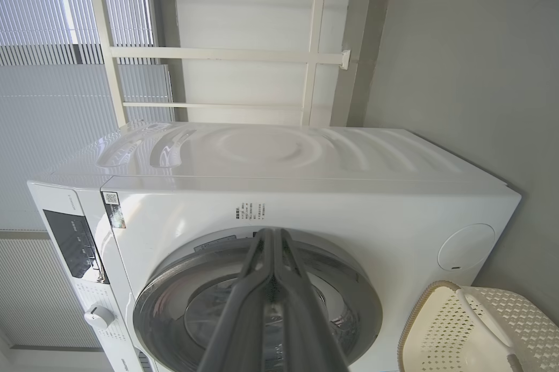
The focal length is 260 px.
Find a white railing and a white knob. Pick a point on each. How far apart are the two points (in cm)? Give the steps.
White railing: at (312, 57), depth ~ 95.9 cm
White knob: at (99, 317), depth ~ 50.8 cm
Offset across the image ~ 89.5 cm
Depth offset = 95.9 - 50.8 = 45.1 cm
Total distance = sqrt(offset across the image**2 + depth offset**2) = sqrt(89.5**2 + 45.1**2) = 100.2 cm
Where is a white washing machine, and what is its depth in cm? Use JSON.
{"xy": [156, 203], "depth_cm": 37.9}
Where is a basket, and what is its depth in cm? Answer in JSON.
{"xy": [472, 355], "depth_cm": 50.3}
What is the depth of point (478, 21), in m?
0.477
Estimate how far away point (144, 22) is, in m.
0.972
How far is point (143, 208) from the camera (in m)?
0.385
